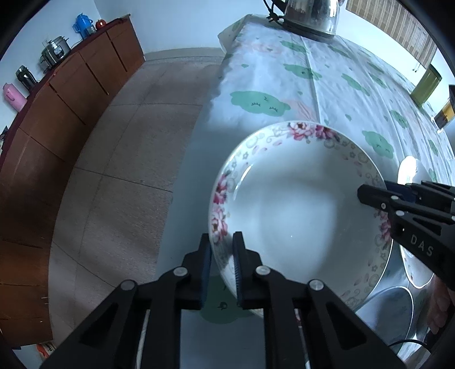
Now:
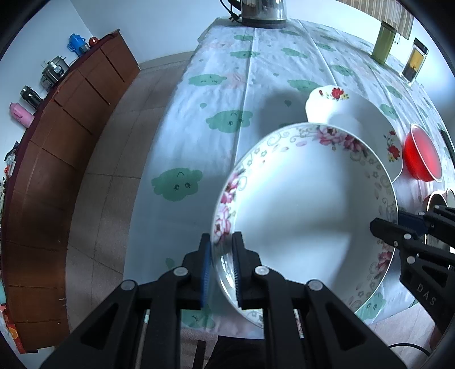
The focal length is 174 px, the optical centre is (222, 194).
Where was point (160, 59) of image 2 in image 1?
[168, 51]
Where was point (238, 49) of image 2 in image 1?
[292, 62]
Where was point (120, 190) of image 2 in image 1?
[109, 192]
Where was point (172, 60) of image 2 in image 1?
[180, 53]
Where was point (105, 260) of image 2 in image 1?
[89, 265]
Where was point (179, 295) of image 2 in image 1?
on the gripper
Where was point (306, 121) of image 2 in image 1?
hidden
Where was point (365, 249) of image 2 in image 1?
moved
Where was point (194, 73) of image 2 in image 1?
[237, 84]
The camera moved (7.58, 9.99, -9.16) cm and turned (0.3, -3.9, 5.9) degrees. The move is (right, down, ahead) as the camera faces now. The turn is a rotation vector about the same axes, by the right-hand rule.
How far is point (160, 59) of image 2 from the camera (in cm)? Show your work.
In image 1: (168, 51)
Lens distortion: too large to triangulate
Depth by eye ≈ 162.0 cm
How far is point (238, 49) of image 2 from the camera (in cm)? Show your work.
In image 1: (292, 62)
Lens distortion: too large to triangulate
Depth by eye ≈ 30.6 cm
